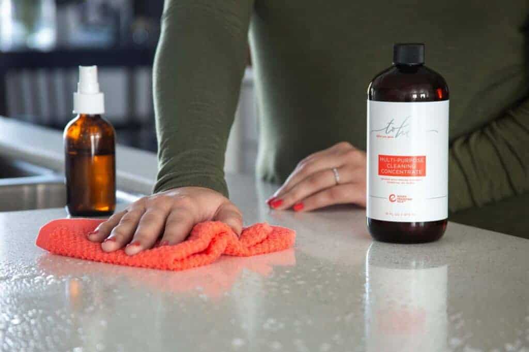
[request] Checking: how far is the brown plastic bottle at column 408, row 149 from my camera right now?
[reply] approx. 115.4 cm
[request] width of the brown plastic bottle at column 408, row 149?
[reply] approx. 7.2 cm
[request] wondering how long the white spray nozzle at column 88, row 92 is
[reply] approx. 5.0 cm
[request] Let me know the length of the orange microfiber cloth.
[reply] approx. 23.0 cm
